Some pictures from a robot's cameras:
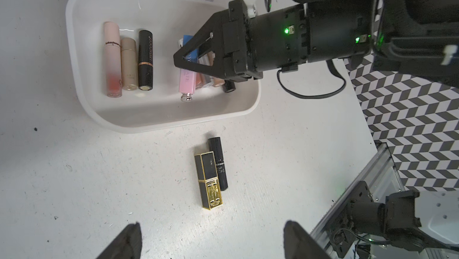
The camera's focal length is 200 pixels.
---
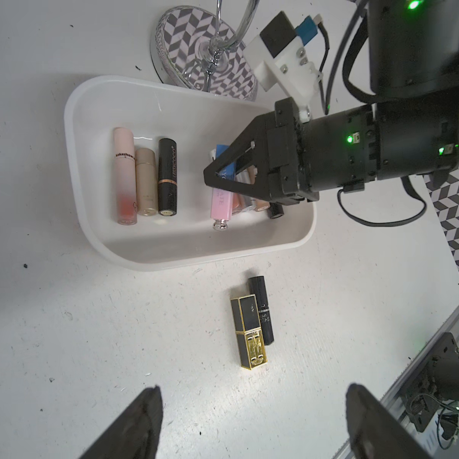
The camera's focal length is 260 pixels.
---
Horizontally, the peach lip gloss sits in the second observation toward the left.
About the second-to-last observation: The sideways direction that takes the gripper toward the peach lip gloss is left.
